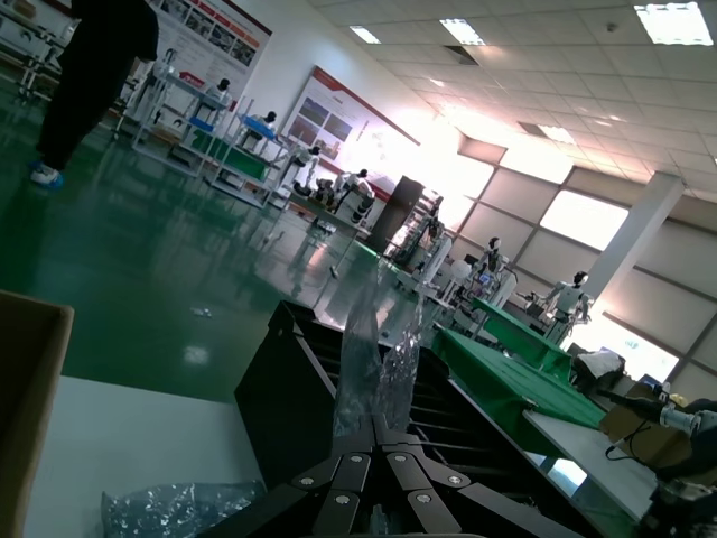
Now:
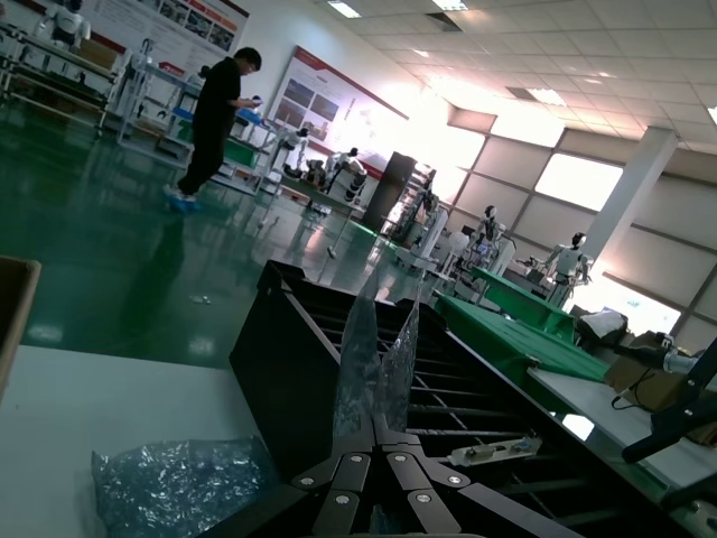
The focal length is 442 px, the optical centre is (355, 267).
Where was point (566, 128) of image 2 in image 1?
[574, 166]
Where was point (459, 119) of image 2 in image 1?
[470, 149]
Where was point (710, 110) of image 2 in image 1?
[715, 160]
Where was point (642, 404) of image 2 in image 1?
[636, 456]
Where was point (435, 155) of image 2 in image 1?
[443, 182]
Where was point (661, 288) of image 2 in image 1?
[660, 332]
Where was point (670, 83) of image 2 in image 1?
[679, 132]
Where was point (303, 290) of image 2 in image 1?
[312, 332]
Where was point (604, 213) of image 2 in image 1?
[607, 253]
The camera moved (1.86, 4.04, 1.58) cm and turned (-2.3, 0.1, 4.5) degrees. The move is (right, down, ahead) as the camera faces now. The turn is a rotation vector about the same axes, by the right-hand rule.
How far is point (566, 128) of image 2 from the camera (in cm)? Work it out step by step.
Same point in image 1: (574, 166)
Lens distortion: small
Corrected for the turn = (574, 166) rotated by (2.3, -0.1, -4.5) degrees = (566, 130)
Parallax in y = 130 - 128 = 2 px, too small to triangulate
Estimated depth ≈ 772.3 cm
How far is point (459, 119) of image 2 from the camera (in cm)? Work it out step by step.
Same point in image 1: (470, 149)
Lens distortion: small
Corrected for the turn = (470, 149) rotated by (2.3, -0.1, -4.5) degrees = (460, 121)
Parallax in y = 121 - 119 = 2 px, too small to triangulate
Estimated depth ≈ 912.0 cm
